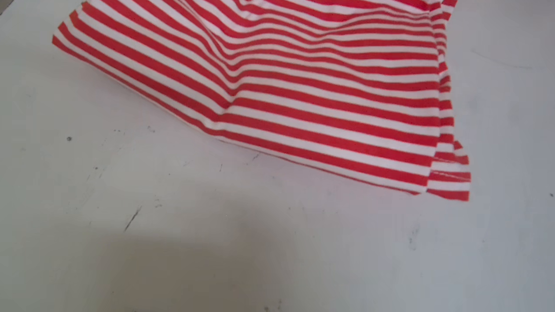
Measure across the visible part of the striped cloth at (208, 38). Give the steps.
True size: about 22.4 cm
Edges: (59, 25), (445, 59)
Size in the image = sqrt((445 - 59)^2 + (59 - 25)^2) = 387 px
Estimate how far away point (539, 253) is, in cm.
17.6
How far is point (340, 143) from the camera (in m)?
0.16
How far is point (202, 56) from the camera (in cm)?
17.8
